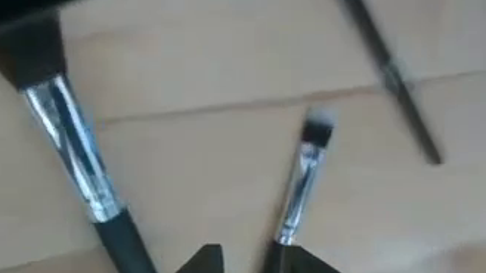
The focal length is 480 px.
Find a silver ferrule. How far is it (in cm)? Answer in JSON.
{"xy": [52, 105], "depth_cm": 13.9}
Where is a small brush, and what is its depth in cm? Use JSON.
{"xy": [318, 124], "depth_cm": 18.7}
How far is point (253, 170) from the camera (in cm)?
18.1
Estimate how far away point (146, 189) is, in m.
0.165
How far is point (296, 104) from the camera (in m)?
0.180
